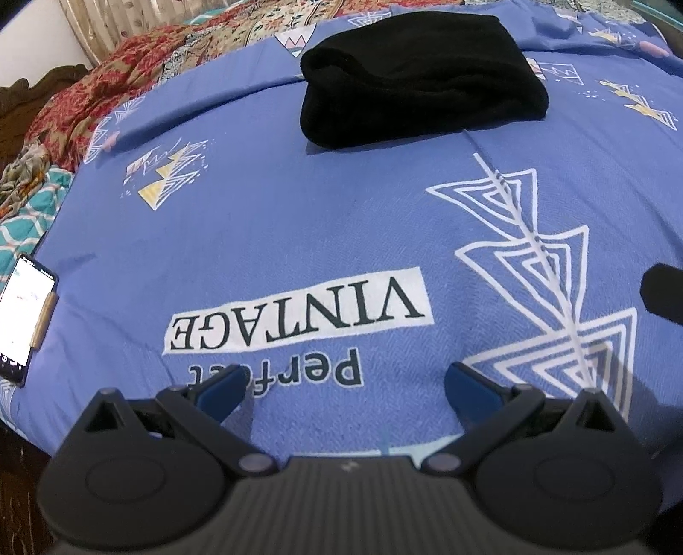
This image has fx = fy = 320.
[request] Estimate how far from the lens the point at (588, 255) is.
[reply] I'd estimate 14.1 cm.
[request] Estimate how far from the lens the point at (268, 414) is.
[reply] I'd estimate 14.3 cm.
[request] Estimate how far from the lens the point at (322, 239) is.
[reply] I'd estimate 19.7 cm.
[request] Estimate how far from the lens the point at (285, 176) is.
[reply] I'd estimate 24.8 cm.
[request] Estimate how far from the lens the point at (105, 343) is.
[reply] I'd estimate 19.4 cm.
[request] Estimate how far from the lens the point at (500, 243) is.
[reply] I'd estimate 16.1 cm.
